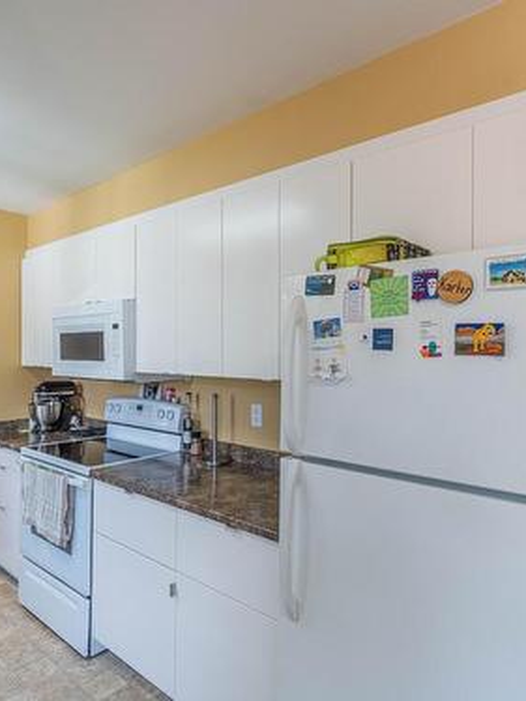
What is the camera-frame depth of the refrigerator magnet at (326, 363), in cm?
125.6
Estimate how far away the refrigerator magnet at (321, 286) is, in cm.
128.4
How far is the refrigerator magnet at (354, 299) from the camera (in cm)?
121.6
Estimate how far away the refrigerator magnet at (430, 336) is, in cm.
108.2
